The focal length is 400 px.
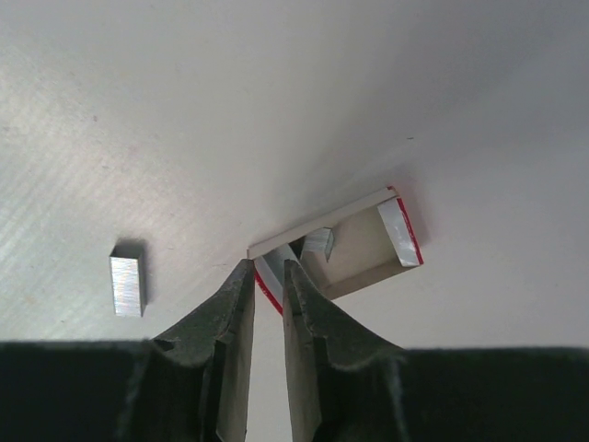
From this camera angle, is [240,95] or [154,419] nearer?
[154,419]

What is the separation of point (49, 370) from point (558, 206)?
0.196m

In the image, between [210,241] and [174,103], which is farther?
[210,241]

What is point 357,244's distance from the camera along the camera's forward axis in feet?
0.576

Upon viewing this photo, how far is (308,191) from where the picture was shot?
16.0 cm

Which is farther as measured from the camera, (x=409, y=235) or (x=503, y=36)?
(x=409, y=235)

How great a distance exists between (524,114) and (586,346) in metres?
0.152

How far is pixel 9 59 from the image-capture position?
0.125 meters

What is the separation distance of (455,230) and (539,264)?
0.050 meters

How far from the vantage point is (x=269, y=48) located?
13.1 cm

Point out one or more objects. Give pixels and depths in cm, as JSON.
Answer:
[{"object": "staple strip", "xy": [319, 241], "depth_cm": 17.3}, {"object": "open red-and-white box tray", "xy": [358, 253], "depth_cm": 17.8}]

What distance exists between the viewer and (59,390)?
0.030 m

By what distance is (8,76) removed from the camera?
128mm

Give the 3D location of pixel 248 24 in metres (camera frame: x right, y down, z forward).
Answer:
(-0.015, -0.064, 0.127)

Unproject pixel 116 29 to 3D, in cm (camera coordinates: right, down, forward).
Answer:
(-5.8, -6.2, 12.4)

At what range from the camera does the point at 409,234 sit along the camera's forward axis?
0.563 ft

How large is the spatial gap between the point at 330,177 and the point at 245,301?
0.073 metres

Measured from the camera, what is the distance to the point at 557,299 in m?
0.205
